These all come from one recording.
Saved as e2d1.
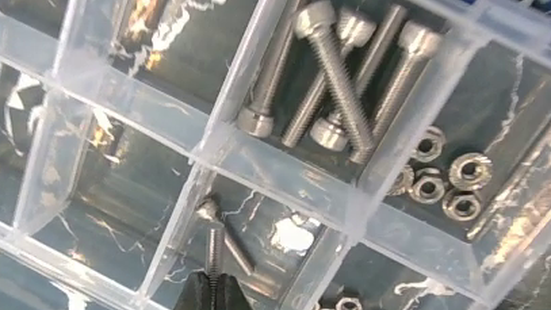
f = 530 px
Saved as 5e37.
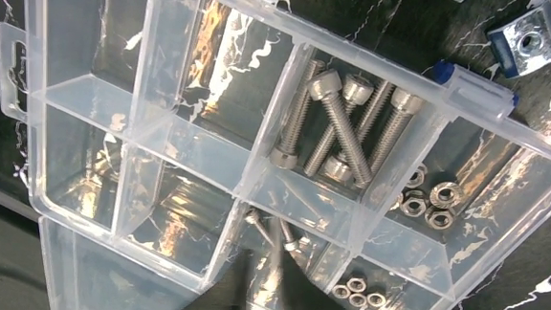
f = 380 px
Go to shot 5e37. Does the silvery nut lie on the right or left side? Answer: right
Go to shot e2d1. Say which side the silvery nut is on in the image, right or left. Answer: right
